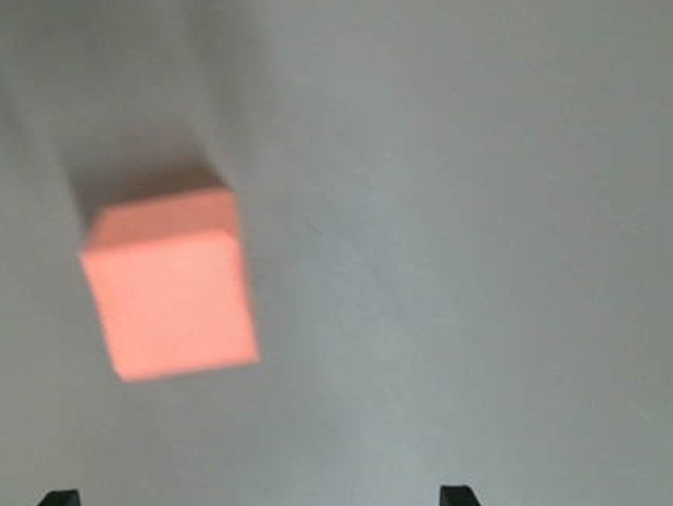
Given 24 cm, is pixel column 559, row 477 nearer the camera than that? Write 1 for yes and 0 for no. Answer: 0
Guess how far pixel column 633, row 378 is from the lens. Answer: 39.3 cm from the camera.
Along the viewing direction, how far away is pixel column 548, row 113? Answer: About 31.1 cm.
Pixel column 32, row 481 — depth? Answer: Roughly 34.0 cm.
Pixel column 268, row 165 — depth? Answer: Depth: 29.3 cm.
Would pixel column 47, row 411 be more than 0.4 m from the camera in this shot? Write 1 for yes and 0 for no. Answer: 0
